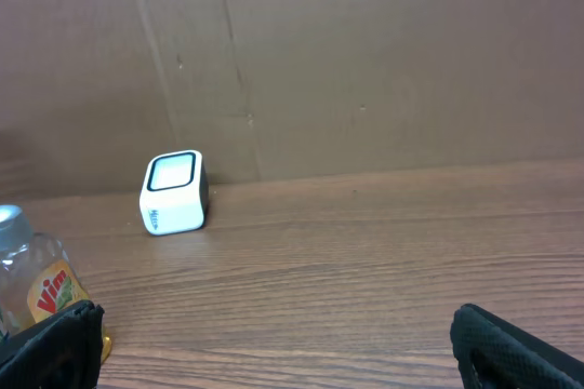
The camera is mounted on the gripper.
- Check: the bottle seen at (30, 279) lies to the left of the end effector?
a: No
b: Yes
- b
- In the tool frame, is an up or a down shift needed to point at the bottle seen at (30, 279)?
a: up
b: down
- b
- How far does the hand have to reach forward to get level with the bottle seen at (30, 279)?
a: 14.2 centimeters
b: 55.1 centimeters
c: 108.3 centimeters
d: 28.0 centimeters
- a
